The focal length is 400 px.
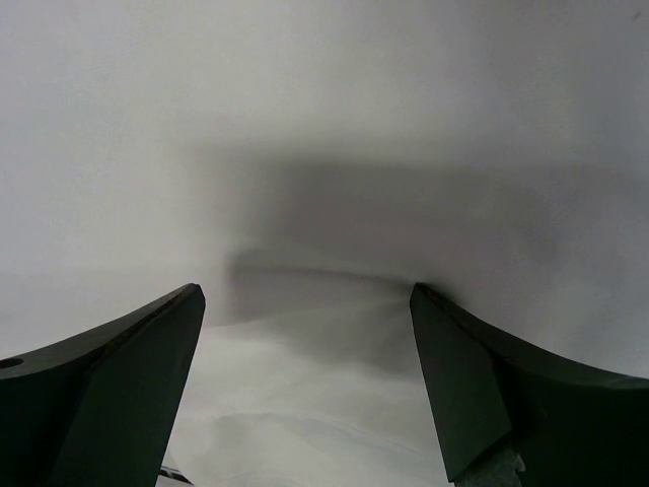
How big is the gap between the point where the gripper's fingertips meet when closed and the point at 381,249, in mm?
34

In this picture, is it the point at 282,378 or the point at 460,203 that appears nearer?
the point at 460,203

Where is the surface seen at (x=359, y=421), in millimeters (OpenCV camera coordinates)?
(18, 89, 205)

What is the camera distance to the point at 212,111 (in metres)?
0.12

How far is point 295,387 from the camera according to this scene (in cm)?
20.1

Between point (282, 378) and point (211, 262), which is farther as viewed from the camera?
point (282, 378)

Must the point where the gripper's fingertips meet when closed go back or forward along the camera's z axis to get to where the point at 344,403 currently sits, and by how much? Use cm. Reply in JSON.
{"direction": "forward", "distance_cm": 4.9}

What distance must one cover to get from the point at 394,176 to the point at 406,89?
2.5cm

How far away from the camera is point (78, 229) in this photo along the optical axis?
172mm

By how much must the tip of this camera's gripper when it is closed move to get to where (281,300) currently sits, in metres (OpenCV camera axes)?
(-0.012, 0.005, 0.016)

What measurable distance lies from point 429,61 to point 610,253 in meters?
0.08

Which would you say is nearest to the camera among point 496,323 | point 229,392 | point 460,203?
point 460,203

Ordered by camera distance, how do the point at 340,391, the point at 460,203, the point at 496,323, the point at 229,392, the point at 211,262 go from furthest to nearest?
the point at 229,392 > the point at 340,391 > the point at 211,262 > the point at 496,323 > the point at 460,203

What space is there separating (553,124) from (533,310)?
0.212 ft

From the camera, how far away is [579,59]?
0.09 meters

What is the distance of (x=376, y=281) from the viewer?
14.5 cm

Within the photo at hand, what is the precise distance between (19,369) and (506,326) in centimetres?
13.9

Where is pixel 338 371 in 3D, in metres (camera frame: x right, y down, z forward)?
(0.006, 0.057, 0.184)

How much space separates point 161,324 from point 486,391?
0.09 meters

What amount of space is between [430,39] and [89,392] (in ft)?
0.35

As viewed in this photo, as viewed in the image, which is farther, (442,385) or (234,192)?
(234,192)

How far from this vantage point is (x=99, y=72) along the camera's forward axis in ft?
0.41

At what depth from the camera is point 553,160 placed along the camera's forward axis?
104 mm

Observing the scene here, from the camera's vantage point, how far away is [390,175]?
11.9 cm

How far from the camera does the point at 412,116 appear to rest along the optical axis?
10.7 centimetres

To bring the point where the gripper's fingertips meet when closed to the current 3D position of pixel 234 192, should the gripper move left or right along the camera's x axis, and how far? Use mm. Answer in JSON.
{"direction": "left", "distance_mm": 25}

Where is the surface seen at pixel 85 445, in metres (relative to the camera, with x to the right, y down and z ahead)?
(-0.046, 0.038, 0.076)
